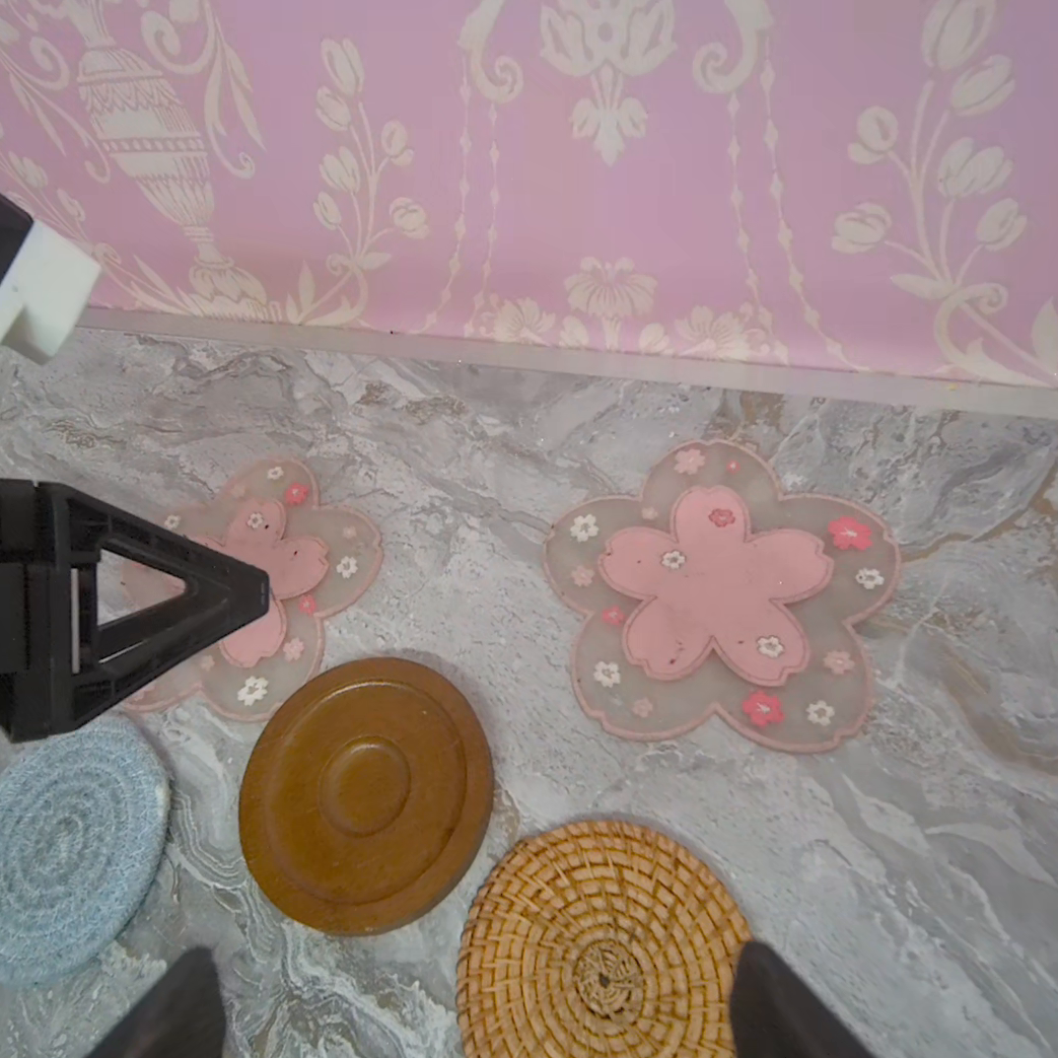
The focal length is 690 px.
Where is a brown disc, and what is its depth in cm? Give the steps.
Pixel: (366, 783)
Edges: (240, 796), (491, 796)
Apparent span = 491 − 240 = 251 px
Actual span ≈ 11.0 cm
Depth = focal length × actual span ÷ apparent span = 690 × 11.0 ÷ 251 = 30.2 cm
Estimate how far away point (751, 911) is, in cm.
24.7
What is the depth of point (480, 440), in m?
0.385
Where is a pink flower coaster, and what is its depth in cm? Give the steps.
Pixel: (718, 576)
Edges: (550, 580), (881, 606)
Apparent span = √((881 − 550)² + (606 − 580)²) = 332 px
Actual span ≈ 14.2 cm
Depth = focal length × actual span ÷ apparent span = 690 × 14.2 ÷ 332 = 29.5 cm
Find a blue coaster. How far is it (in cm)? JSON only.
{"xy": [69, 826], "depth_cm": 31.3}
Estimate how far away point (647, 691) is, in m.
0.293
